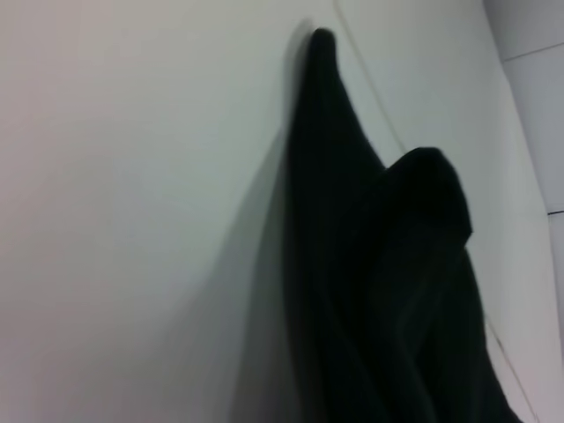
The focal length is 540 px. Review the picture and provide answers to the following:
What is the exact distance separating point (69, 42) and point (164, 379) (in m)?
0.104

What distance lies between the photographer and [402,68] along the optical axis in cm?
42.8

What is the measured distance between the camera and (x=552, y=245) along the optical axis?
44.45 inches

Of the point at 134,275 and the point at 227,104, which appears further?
the point at 227,104

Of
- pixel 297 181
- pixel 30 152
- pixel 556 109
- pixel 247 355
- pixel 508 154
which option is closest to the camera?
pixel 30 152

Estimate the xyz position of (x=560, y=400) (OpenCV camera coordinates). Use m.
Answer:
(0.460, 0.302, 0.875)

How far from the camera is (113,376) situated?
14.9 centimetres

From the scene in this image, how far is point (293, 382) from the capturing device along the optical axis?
224 mm

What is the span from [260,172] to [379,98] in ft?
0.563

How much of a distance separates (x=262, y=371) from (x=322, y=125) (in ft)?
0.412

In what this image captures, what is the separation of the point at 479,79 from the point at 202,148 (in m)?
0.618

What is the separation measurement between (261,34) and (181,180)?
0.099 m

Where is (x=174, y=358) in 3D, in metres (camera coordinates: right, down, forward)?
(-0.032, 0.046, 0.174)

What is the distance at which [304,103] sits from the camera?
0.271 meters

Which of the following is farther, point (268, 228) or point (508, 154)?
point (508, 154)

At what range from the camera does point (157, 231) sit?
17.4cm

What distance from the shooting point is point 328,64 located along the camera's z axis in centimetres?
28.6

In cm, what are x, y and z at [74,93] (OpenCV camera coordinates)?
(-5.7, -3.4, 15.4)

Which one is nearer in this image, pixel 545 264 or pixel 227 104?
pixel 227 104

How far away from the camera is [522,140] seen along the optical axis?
1005mm

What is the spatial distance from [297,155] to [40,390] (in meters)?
0.161

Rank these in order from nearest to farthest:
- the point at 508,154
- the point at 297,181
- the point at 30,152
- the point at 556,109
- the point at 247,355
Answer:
the point at 30,152 → the point at 247,355 → the point at 297,181 → the point at 508,154 → the point at 556,109

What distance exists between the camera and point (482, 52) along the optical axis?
30.22 inches
